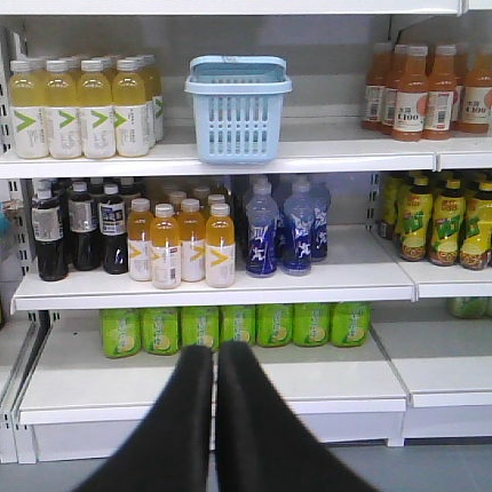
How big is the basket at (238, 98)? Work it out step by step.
True size: about 19.6 cm
Endpoints: (238, 56), (238, 163)
Size in pixels = 163 - 56 = 107 px
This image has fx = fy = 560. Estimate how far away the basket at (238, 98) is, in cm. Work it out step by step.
Distance from the camera = focal length * true size / size in pixels = 560 * 19.6 / 107 = 102.6 cm
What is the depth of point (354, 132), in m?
1.348
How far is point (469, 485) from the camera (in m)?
1.261
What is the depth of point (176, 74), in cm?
140.7
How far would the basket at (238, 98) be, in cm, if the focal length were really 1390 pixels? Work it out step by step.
Distance from the camera = focal length * true size / size in pixels = 1390 * 19.6 / 107 = 254.6 cm
